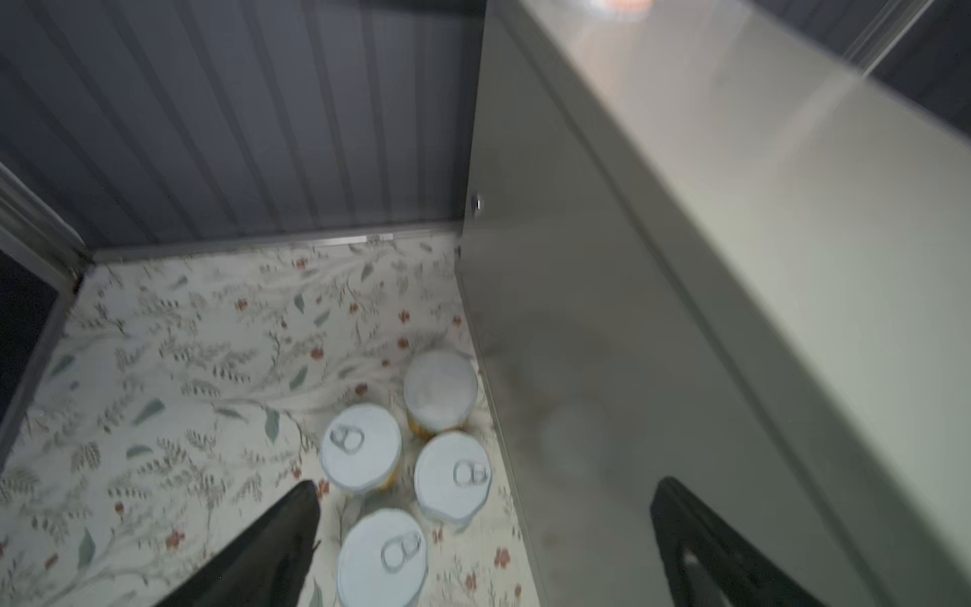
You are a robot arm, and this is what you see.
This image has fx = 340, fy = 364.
Relative to where the gripper currently aims, the can located at x=382, y=559 lies 84 millimetres to the left and 218 millimetres down.
The forward offset of the can located at x=382, y=559 from the gripper's fingertips along the gripper's pointing direction is 104 millimetres.
